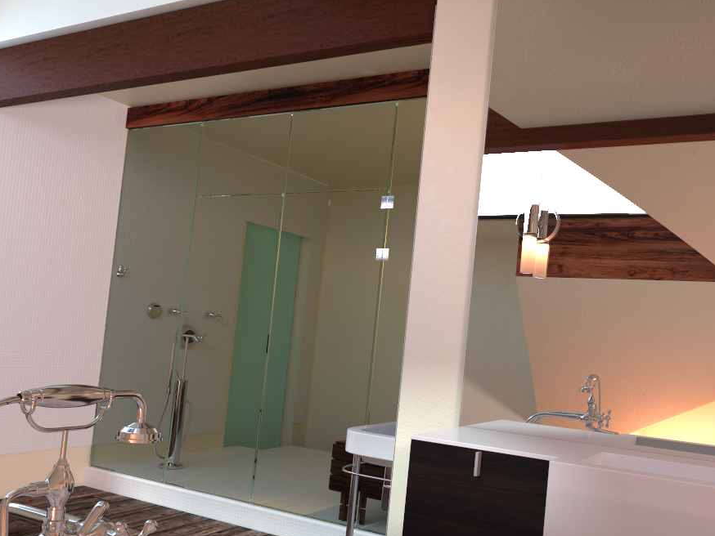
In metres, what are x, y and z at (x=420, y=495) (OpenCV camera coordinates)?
(0.17, 0.63, 1.96)

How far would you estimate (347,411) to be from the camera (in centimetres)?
376

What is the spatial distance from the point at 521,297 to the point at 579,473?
0.70 metres

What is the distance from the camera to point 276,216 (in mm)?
4175

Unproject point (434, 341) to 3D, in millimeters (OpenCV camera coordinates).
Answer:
(258, 245, 2408)

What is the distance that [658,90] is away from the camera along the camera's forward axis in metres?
2.16

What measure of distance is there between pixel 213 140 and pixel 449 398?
275 cm

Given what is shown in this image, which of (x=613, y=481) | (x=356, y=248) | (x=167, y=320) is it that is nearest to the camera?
(x=613, y=481)

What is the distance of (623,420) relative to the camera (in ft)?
6.74

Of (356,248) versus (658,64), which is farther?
(356,248)

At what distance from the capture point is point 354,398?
3742 mm

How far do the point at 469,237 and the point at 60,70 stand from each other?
95.4 inches

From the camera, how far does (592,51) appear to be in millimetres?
2283

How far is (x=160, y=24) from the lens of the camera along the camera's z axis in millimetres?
3383

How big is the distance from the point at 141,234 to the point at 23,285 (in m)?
0.78

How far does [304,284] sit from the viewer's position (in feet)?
13.1

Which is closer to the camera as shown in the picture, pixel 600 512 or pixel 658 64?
pixel 600 512

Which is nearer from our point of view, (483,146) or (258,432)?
(483,146)

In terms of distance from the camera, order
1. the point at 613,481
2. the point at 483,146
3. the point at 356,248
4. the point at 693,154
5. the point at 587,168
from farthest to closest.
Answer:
the point at 356,248 > the point at 483,146 > the point at 587,168 > the point at 693,154 > the point at 613,481

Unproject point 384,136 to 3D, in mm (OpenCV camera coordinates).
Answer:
(141, -693, 3887)

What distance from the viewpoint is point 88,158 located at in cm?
468

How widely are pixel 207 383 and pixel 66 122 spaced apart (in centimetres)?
183

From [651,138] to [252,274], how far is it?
8.41ft
